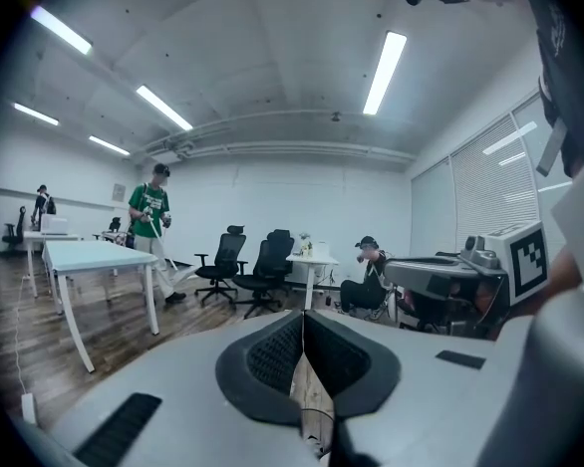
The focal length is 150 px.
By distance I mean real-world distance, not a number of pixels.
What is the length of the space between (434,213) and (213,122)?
408.7cm

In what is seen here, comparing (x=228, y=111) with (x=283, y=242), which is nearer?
(x=283, y=242)

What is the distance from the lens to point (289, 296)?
2.384 meters

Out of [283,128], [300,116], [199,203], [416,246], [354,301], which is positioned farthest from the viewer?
[199,203]

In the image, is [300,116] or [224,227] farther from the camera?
[224,227]

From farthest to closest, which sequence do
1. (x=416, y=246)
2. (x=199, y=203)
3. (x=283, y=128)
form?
(x=199, y=203) → (x=283, y=128) → (x=416, y=246)

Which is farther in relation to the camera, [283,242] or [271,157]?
[271,157]

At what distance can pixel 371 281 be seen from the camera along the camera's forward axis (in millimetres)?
1606

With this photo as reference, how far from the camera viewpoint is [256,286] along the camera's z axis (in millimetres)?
1552

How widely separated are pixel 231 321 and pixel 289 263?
1311 millimetres

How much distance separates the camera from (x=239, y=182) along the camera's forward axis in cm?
326.9

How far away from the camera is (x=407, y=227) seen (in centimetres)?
252.7

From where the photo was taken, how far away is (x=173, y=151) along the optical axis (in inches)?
115.19

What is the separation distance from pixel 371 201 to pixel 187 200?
14.255 ft

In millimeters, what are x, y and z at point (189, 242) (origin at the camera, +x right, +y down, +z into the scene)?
(-2554, 214, 3393)

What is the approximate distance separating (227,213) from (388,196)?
3.446 metres

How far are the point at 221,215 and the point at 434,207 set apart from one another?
410.0cm

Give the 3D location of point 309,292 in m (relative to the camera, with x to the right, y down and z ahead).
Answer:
(0.203, 0.700, 1.703)

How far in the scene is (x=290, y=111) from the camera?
2013mm

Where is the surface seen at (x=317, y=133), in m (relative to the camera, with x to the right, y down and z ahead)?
(0.540, -2.228, 2.974)

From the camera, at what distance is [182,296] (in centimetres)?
175.3

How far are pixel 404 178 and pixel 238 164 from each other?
3.712 m

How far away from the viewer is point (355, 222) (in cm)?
276.1
